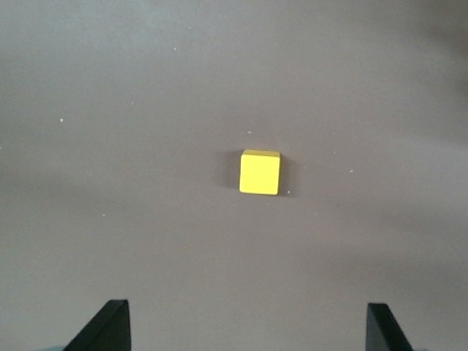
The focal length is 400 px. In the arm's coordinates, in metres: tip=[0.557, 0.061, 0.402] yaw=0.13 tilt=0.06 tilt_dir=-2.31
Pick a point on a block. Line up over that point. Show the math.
Block: pixel (260, 172)
Where the gripper would land: (282, 163)
Error right in the image ≈ -0.027 m
Error up in the image ≈ -0.005 m
Image right, in the arm's axes = (cos(yaw), sin(yaw)) = (cos(0.13), sin(0.13)) = (0.992, 0.130)
Image up, in the arm's axes = (-sin(yaw), cos(yaw)) = (-0.130, 0.992)
Move = error right × image right + error up × image up = -0.027 × (0.992, 0.130) + (-0.005) × (-0.130, 0.992) = (-0.026, -0.008) m
Goal = tip + move = (0.557, 0.061) + (-0.026, -0.008) = (0.531, 0.053) m
Distance to move = √((-0.026)² + (-0.008)²) = 0.027 m
Lined up to begin with (within 0.02 m)? 0.027 ≥ 0.02, so no
